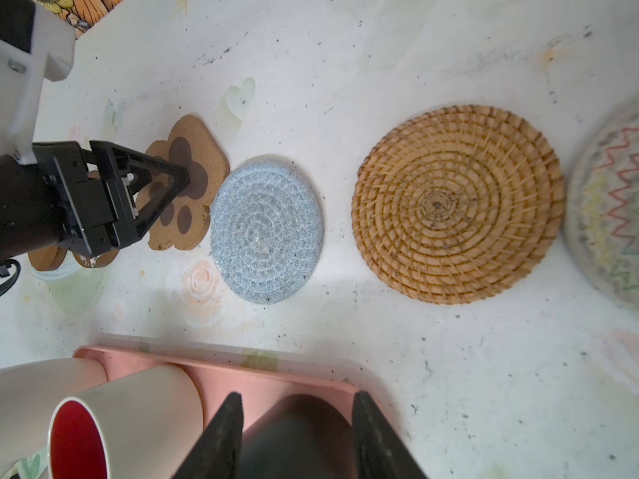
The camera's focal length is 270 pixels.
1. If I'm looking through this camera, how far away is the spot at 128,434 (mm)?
163 millimetres
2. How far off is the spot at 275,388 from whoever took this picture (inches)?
7.8 inches
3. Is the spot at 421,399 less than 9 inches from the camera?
Yes
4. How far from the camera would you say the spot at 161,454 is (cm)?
17.8 centimetres
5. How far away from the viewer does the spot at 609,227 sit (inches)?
5.4 inches
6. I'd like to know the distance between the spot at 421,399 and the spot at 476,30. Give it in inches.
8.1 inches
